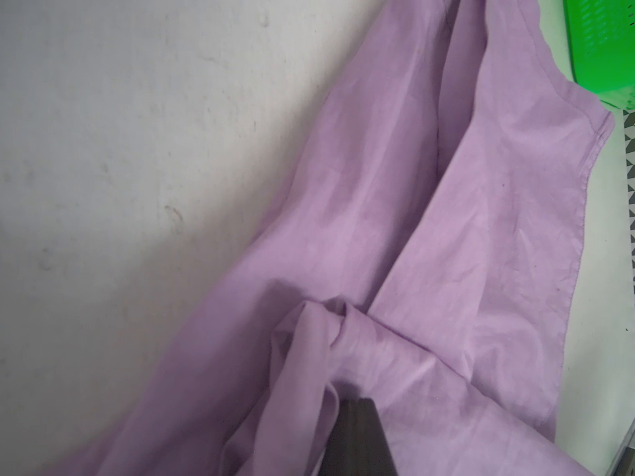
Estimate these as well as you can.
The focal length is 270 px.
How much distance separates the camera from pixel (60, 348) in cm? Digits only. 7.0
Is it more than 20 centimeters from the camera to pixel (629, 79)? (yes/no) yes
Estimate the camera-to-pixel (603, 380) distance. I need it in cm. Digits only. 33.4
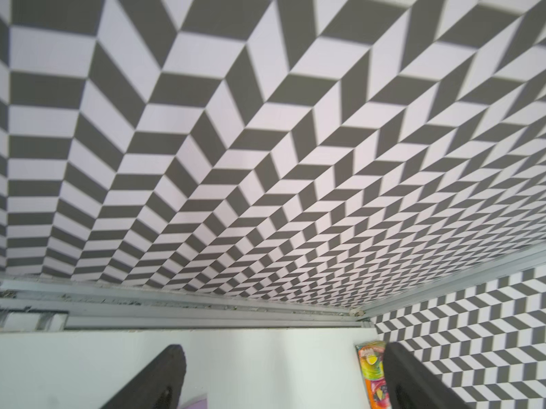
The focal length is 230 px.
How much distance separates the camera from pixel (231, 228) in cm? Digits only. 24.9
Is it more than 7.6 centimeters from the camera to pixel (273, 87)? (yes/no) yes
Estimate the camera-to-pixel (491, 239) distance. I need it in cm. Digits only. 41.0
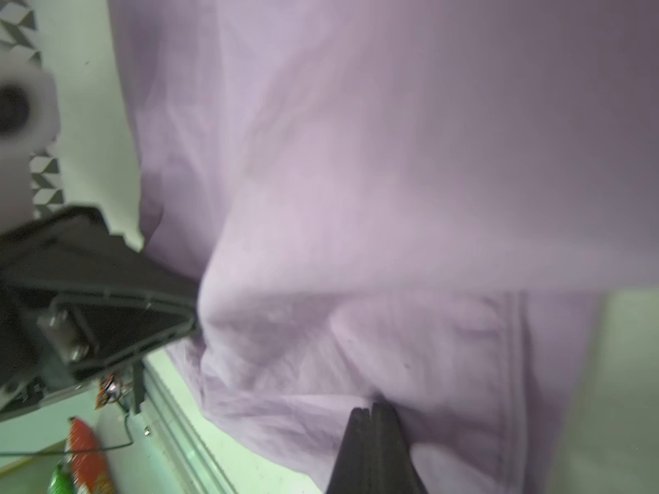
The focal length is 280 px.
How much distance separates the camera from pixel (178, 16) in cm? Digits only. 11.1
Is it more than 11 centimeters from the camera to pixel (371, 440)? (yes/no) no
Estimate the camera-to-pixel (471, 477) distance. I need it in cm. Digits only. 8.3
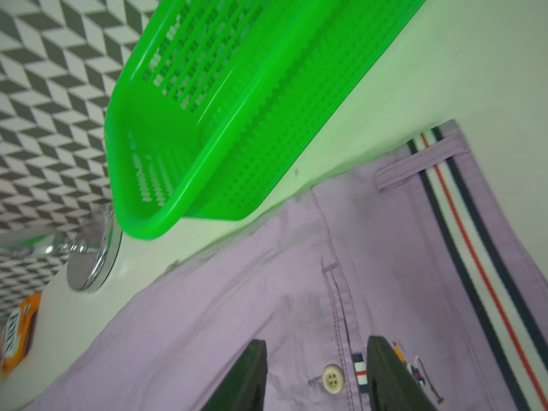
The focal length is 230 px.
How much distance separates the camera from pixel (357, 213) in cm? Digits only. 17.5
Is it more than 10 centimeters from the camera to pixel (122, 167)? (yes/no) yes
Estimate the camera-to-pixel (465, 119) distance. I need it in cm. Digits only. 15.4
